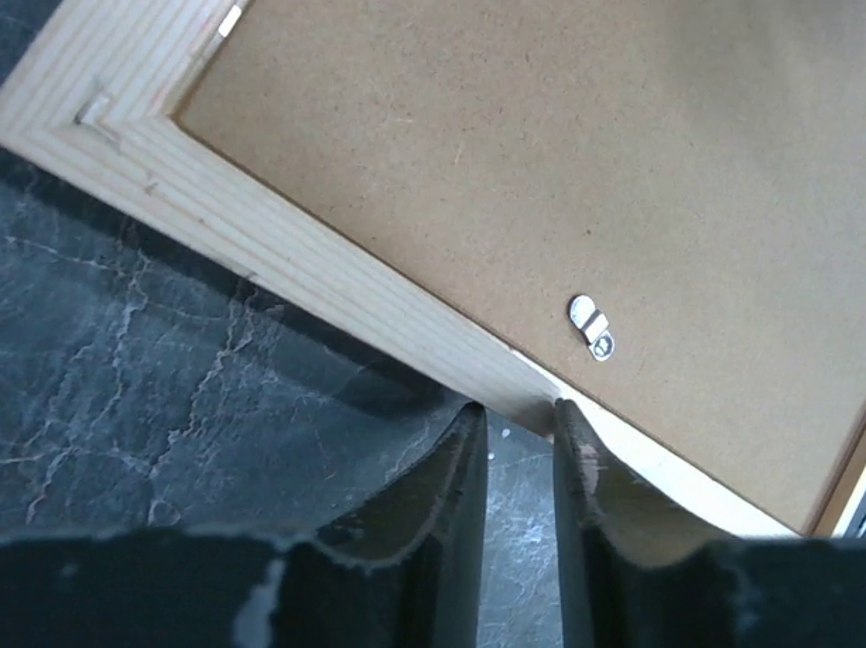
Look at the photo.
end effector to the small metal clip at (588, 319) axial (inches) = 1.2
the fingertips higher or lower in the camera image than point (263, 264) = lower
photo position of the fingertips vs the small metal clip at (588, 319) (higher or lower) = lower
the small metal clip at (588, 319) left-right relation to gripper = right
